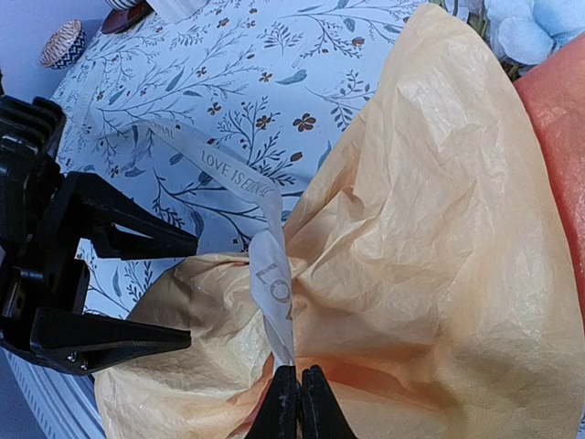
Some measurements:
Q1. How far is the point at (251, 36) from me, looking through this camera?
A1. 28.3 cm from the camera.

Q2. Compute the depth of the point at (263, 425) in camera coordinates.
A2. 6.0 cm or so.

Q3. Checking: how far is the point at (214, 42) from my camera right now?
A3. Close to 30.1 cm.

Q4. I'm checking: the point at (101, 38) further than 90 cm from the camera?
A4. no

